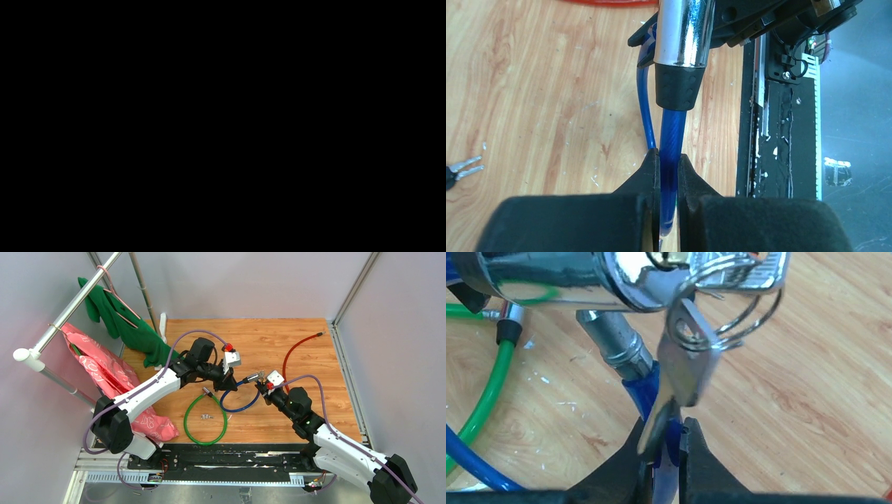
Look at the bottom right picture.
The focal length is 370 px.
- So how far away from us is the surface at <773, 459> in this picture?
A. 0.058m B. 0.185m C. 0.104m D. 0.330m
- D
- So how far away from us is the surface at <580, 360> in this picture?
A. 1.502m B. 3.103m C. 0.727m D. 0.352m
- D
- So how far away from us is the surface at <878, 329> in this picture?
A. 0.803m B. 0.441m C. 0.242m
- B
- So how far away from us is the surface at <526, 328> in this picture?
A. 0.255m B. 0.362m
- B
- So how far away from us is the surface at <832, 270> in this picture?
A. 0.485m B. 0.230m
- A
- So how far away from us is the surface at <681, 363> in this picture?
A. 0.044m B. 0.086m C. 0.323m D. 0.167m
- B
